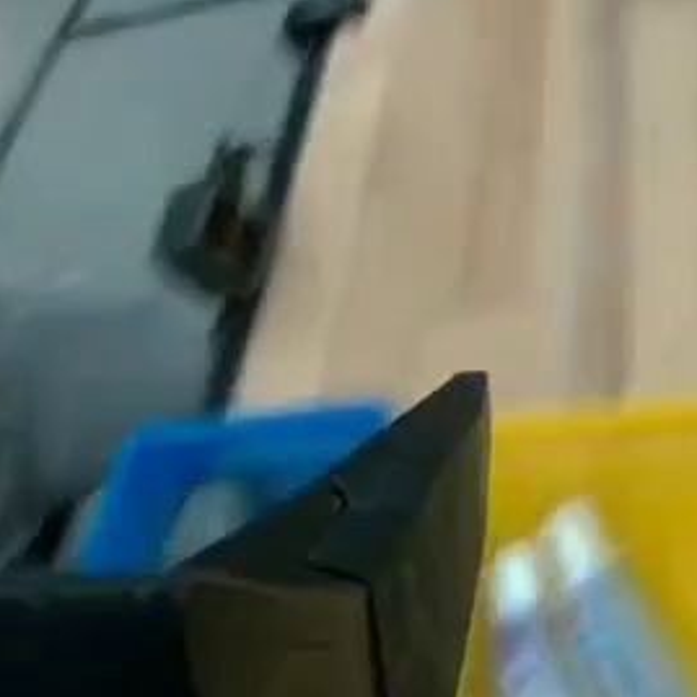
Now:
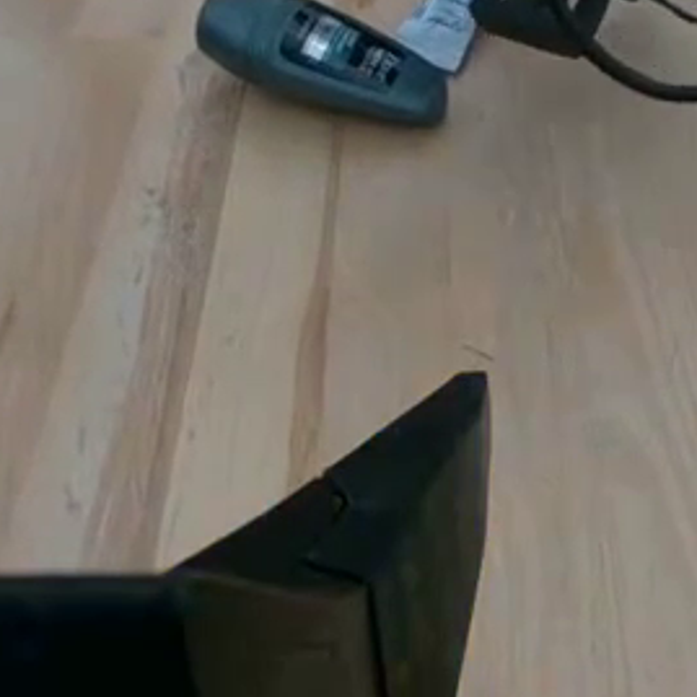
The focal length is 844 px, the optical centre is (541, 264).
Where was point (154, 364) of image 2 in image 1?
[602, 155]
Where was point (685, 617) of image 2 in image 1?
out of view
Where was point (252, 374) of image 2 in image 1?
[677, 154]
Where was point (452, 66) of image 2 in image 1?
out of view
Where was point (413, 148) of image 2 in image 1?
out of view
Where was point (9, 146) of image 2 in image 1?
[462, 19]
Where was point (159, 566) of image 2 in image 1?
[634, 287]
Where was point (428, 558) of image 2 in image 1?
on the gripper
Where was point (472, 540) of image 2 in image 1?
on the gripper
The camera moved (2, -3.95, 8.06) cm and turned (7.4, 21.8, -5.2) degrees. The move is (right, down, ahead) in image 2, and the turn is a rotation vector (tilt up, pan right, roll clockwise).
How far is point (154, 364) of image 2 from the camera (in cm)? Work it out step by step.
Match in image 1: (602, 155)
Lens distortion: small
With the camera's turn undone = (602, 155) rotated by (-7.4, -21.8, 5.2) degrees = (278, 254)
Disparity in x = 278 - 154 = 124 px
Pixels from centre = 278 - 541 = -263 px
Depth = (focal length · move right - pixels from centre · move ahead) / disparity = (844 · 2 - (-263) · 8.06) / 124 = (1688 - (-2119.78)) / 124 = 3807.78 / 124 = 30.7 cm
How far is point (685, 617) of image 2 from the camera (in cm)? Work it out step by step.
Match in image 1: out of view, so can't triangulate
Depth ≈ 25.0 cm
